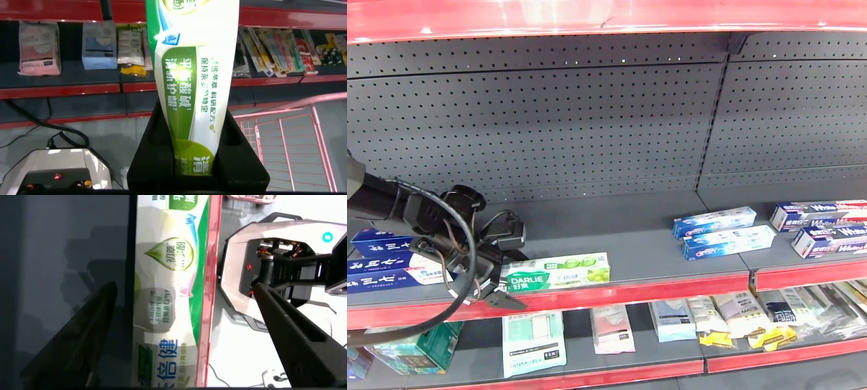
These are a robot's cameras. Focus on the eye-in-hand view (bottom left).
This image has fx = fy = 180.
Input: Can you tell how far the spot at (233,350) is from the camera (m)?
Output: Roughly 1.055 m.
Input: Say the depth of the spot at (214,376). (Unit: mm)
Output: Roughly 1052 mm.
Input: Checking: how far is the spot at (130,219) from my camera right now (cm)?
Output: Roughly 14.6 cm.
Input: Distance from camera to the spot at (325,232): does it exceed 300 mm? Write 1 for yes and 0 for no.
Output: 1
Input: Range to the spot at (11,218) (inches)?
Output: Roughly 5.9 in.
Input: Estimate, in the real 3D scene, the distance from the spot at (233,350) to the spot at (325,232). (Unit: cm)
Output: Roughly 74.5 cm.
